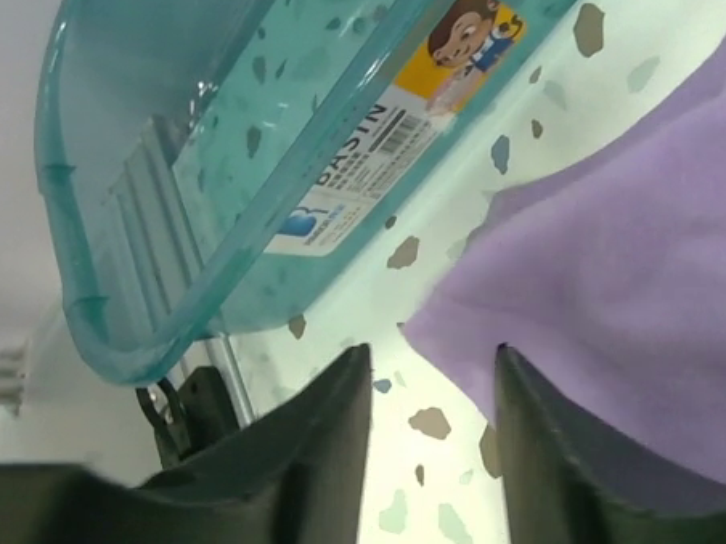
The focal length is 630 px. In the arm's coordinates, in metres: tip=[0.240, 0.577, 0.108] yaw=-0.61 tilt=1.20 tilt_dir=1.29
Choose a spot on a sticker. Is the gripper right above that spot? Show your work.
Sticker: at (392, 109)
Going straight down, the gripper lands at: (594, 379)
Error right in the image ≈ -0.041 m
Error up in the image ≈ 0.091 m
Image right, in the arm's axes = (cos(yaw), sin(yaw)) = (cos(-0.61), sin(-0.61)) = (0.820, -0.573)
Image up, in the arm's axes = (-sin(yaw), cos(yaw)) = (0.573, 0.820)
Move = error right × image right + error up × image up = -0.041 × (0.820, -0.573) + 0.091 × (0.573, 0.820) = (0.019, 0.098) m
Target = tip + move = (0.240, 0.577) + (0.019, 0.098) = (0.259, 0.675) m
Distance to move = √(0.019² + 0.098²) = 0.100 m
Lined up (within 0.02 m)? 0.100 ≥ 0.02, so no
